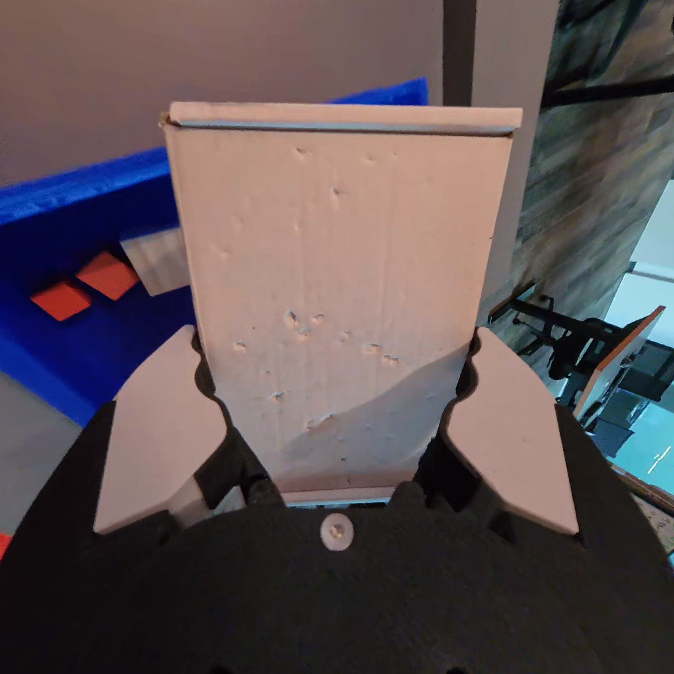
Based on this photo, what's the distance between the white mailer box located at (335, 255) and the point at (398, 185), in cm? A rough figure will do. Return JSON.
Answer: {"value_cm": 3}
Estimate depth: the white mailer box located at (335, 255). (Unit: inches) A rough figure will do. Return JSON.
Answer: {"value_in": 4}
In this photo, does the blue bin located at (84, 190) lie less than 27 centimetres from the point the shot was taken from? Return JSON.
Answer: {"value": true}
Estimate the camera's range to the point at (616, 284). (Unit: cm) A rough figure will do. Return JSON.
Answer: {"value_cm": 379}
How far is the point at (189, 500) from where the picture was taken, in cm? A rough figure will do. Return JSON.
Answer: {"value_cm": 6}
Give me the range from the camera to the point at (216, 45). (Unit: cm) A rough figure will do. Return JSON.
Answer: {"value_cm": 19}
